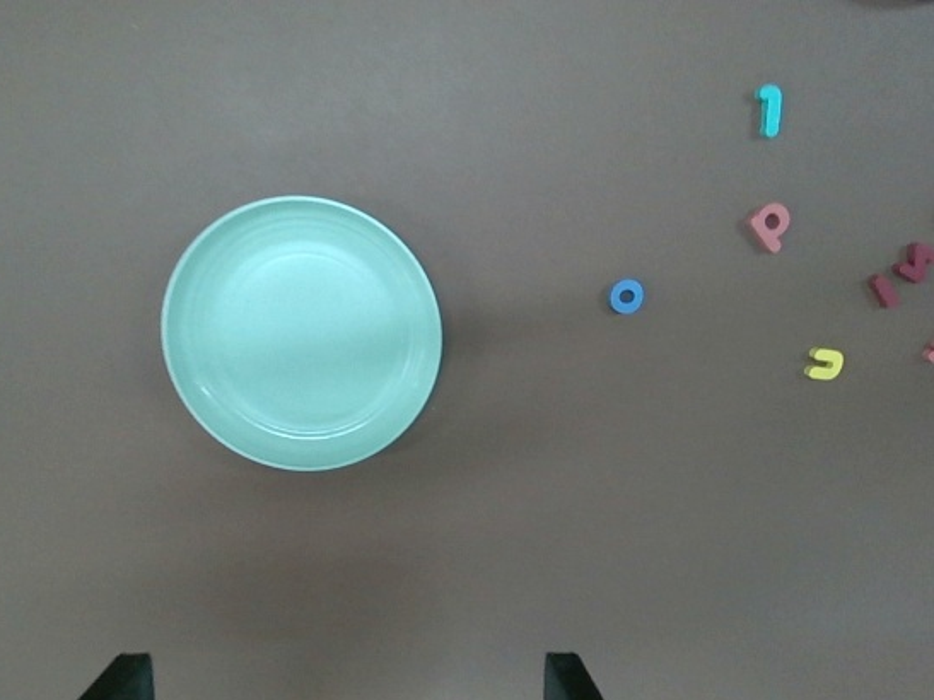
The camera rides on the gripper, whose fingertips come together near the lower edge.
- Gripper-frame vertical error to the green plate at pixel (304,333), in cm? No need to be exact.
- Up by 9 centimetres
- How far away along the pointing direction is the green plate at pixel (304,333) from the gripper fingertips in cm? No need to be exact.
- 33 centimetres
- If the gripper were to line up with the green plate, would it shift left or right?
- Left
